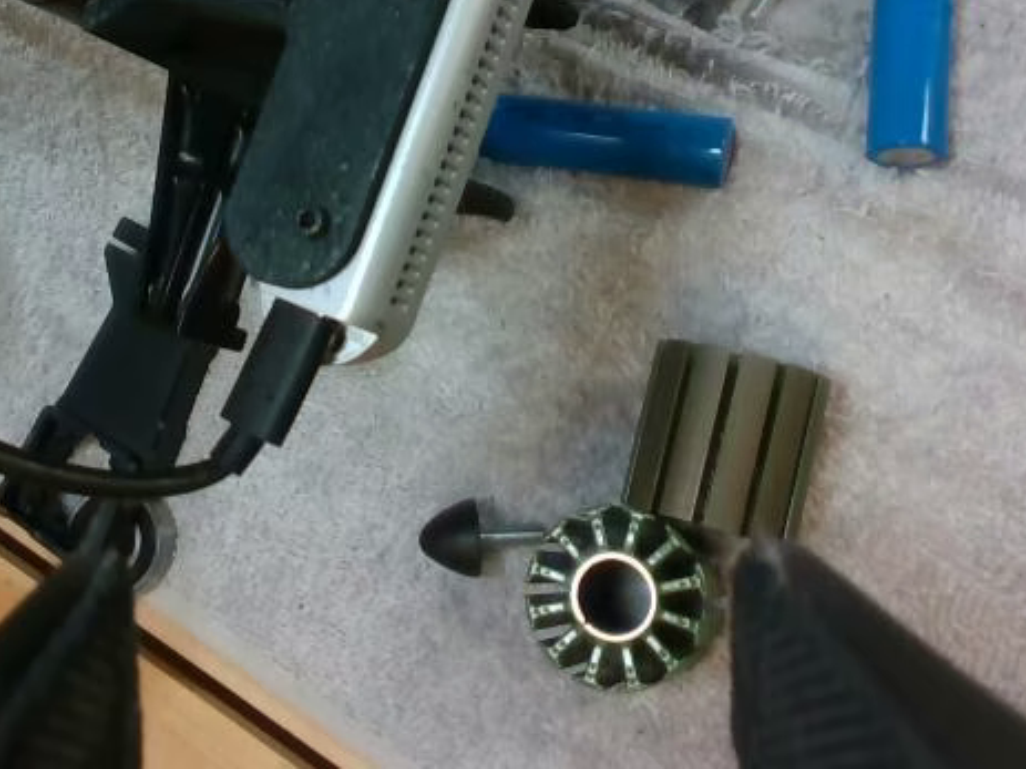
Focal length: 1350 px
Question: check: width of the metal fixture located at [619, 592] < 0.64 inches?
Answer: no

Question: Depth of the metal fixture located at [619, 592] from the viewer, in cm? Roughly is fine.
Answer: approximately 30 centimeters

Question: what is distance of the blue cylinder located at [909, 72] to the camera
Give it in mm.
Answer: approximately 321 millimeters

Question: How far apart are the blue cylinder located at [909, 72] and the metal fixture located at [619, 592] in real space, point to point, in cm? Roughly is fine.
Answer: approximately 14 centimeters

